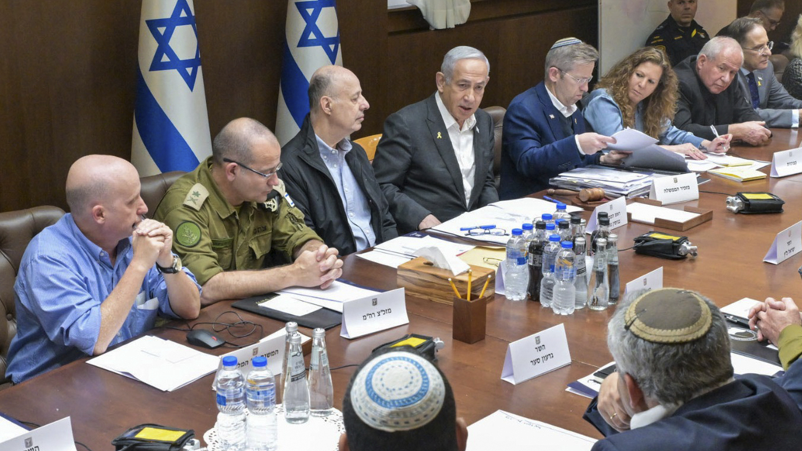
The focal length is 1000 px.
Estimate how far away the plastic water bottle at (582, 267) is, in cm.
284.6
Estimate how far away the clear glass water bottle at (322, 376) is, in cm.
214.1
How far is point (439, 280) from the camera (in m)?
2.865
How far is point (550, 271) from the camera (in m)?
2.824
